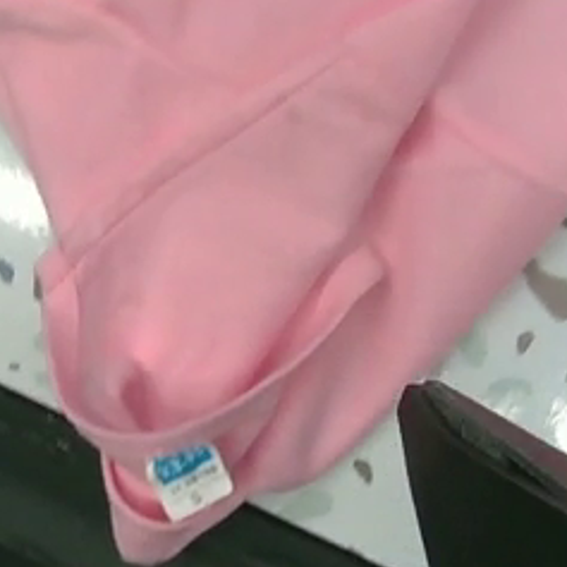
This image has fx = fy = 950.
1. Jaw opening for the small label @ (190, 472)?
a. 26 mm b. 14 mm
a. 26 mm
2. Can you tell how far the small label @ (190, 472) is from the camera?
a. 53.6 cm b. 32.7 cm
b. 32.7 cm
